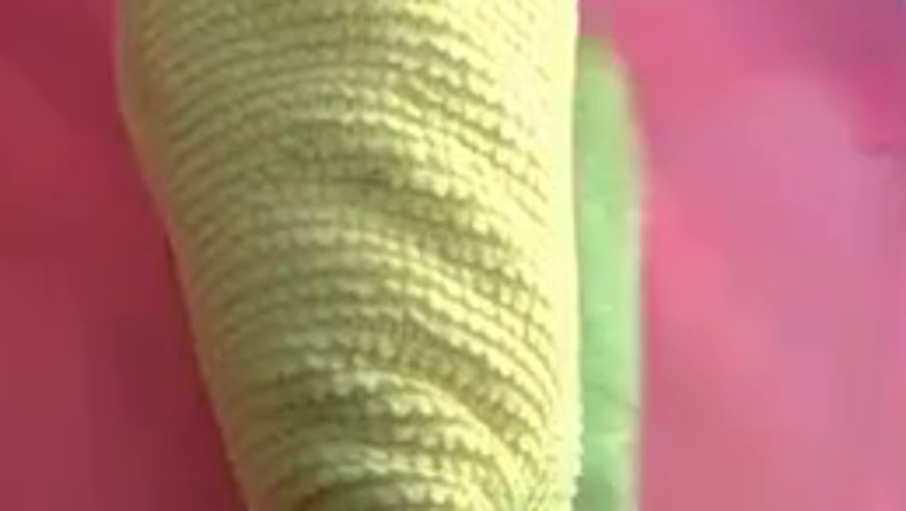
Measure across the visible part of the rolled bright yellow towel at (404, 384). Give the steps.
True size ≈ 3.2 cm
Edges: (207, 386), (578, 383)
Size in the image = √((578 − 207)² + (386 − 383)²) = 371 px
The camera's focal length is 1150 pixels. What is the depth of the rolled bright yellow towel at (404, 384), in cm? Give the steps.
Depth = focal length × true size ÷ size in the image = 1150 × 3.2 ÷ 371 = 9.9 cm
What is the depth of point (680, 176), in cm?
25.0
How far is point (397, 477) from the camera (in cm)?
8.7
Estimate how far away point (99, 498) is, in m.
0.185
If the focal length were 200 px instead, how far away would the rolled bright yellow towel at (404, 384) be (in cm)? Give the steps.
Depth = focal length × true size ÷ size in the image = 200 × 3.2 ÷ 371 = 1.7 cm
